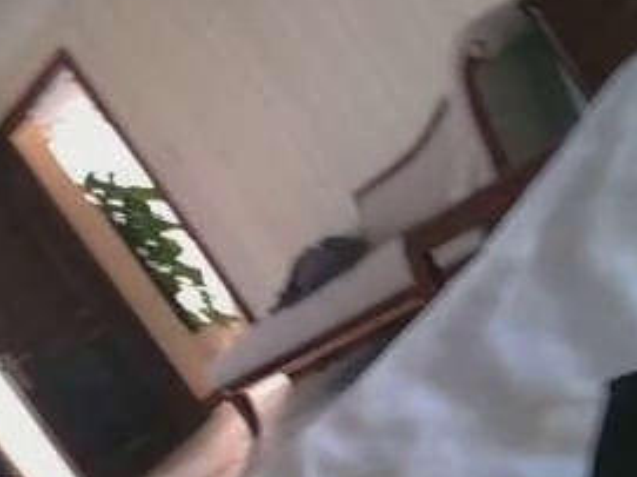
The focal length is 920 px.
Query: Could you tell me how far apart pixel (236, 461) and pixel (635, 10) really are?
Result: 2.25 m
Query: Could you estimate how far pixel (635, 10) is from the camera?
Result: 3.00 m
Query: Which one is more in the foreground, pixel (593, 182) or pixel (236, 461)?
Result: pixel (593, 182)
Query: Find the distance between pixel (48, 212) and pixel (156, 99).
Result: 1.09 m
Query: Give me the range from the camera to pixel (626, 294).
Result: 0.51 m
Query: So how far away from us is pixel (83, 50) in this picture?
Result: 4.63 m
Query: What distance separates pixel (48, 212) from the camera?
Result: 5.14 m
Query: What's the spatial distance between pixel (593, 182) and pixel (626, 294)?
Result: 0.39 m
